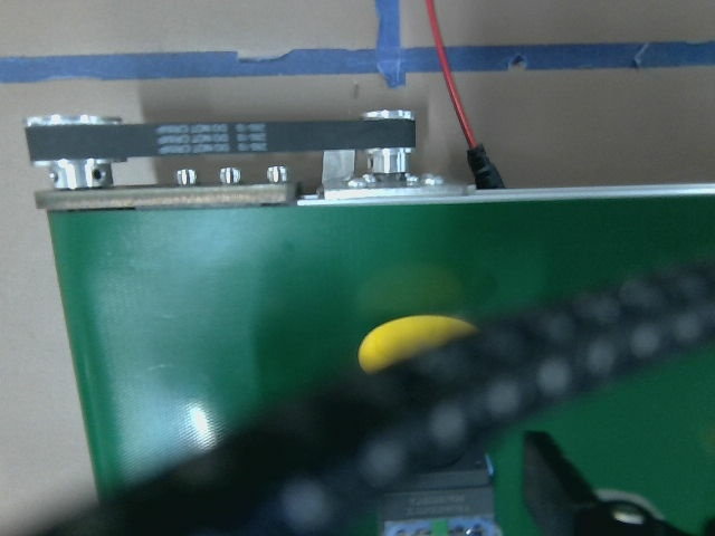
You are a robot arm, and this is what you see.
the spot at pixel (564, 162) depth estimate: 22.6 centimetres
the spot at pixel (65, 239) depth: 16.0 centimetres
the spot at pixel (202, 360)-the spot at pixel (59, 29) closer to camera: the spot at pixel (202, 360)
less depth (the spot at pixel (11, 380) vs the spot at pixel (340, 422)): the spot at pixel (340, 422)
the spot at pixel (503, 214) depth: 15.9 centimetres
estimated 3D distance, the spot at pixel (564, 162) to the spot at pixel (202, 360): 17.0 centimetres
